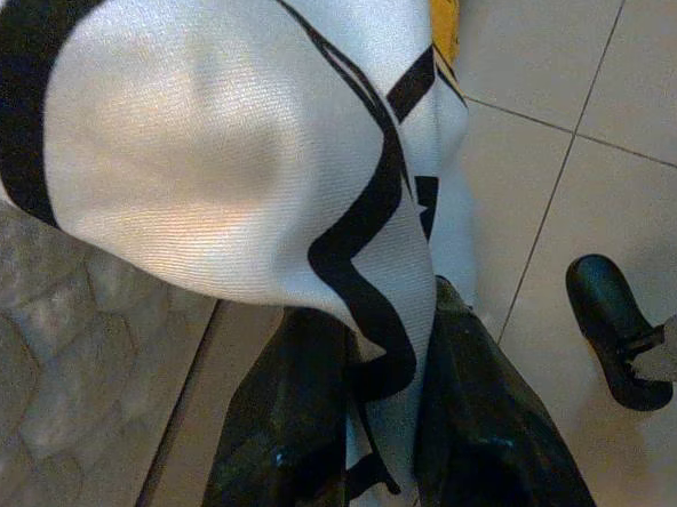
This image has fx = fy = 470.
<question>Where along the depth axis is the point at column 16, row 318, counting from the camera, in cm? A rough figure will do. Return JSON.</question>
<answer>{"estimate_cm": 15}</answer>
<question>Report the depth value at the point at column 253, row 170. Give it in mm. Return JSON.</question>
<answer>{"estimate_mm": 59}</answer>
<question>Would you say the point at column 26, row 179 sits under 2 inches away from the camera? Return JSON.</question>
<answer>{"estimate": false}</answer>
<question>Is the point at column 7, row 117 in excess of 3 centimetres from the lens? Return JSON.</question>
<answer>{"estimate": true}</answer>
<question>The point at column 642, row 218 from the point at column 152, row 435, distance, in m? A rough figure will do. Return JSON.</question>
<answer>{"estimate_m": 0.58}</answer>
